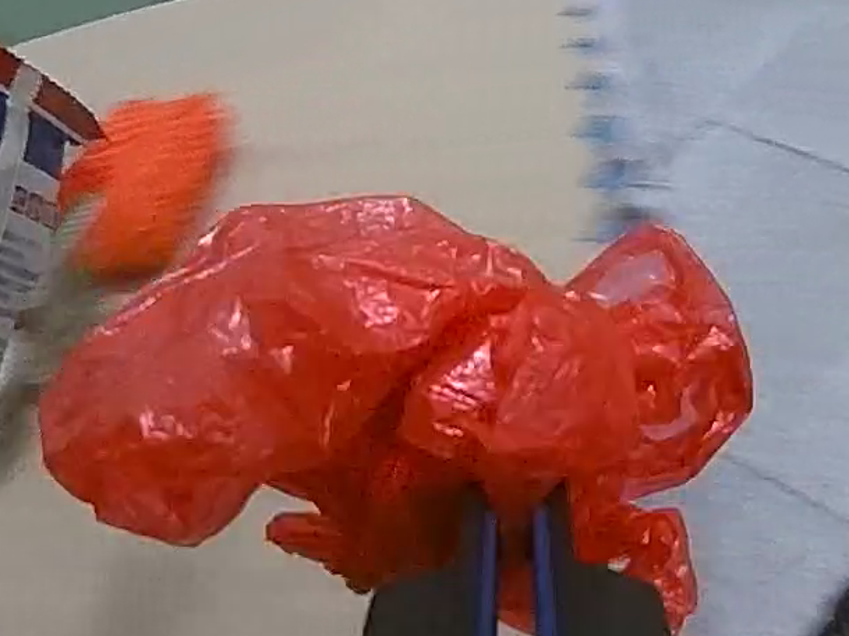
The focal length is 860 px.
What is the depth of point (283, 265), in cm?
12.9
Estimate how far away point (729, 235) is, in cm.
105.5
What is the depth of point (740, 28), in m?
1.407
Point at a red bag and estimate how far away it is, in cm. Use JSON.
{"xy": [371, 359], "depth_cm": 11.7}
